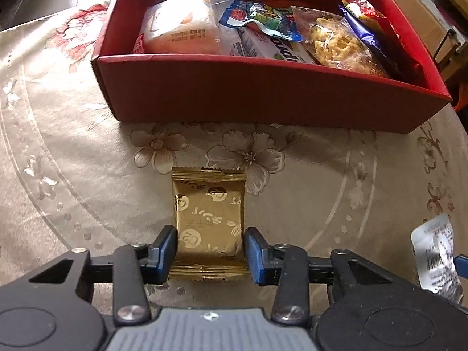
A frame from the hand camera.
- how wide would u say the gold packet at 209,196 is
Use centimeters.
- 3.8 cm
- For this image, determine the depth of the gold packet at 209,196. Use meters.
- 0.152 m
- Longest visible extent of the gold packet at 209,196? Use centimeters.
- 6.1 cm
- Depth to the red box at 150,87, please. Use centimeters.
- 15.4 cm
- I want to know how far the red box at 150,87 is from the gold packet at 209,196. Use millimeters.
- 74 mm
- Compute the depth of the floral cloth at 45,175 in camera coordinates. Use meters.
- 0.172 m
